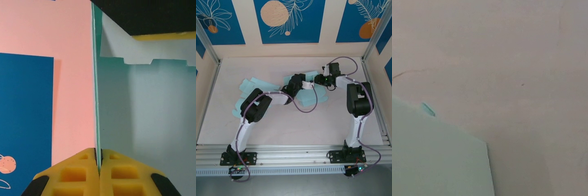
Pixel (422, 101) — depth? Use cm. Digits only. 13.9
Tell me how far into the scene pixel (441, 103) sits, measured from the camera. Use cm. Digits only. 13.6
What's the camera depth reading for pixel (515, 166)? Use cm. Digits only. 12.4
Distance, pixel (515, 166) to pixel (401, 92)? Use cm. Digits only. 5.5
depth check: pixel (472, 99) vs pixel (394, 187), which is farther pixel (472, 99)
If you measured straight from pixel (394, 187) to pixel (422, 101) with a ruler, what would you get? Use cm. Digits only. 7.0
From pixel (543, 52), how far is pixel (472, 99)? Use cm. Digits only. 2.9
